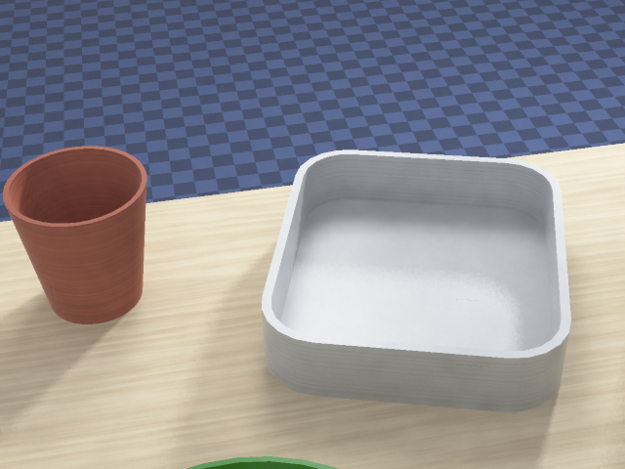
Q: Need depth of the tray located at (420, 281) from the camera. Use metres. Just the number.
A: 0.65
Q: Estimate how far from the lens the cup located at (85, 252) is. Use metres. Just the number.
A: 0.59
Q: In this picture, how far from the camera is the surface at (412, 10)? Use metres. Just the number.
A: 2.54
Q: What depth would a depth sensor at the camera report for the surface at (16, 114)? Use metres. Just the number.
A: 2.19
